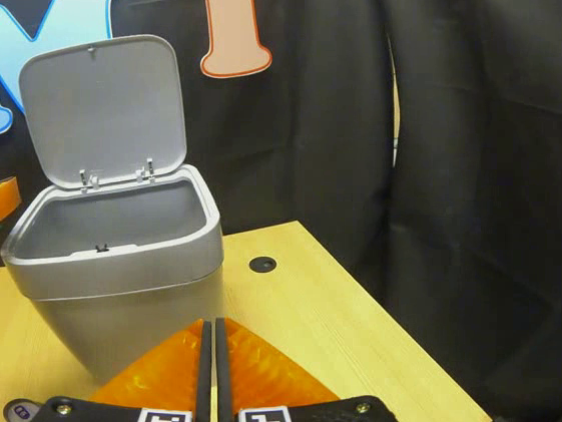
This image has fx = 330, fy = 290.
Operator: distance from camera to the spot at pixel (x=134, y=342)? No need to be exact.
Robot: 27 cm.
Operator: What depth does the camera see the spot at pixel (x=450, y=209) at? No need to be exact.
Robot: 59 cm.
Operator: Which sits closer to the camera, the spot at pixel (x=299, y=324) or the spot at pixel (x=112, y=351), in this frame?
Robot: The spot at pixel (x=112, y=351).
Operator: please estimate depth for the spot at pixel (x=312, y=213)
No need to be exact.
Robot: 78 cm.
Operator: How far is the spot at pixel (x=452, y=105) from where the picture was taken? No need to be exact.
Robot: 51 cm.
Operator: How far into the scene is the spot at pixel (x=274, y=3), counting from the camera? No need to be exact.
Robot: 52 cm.
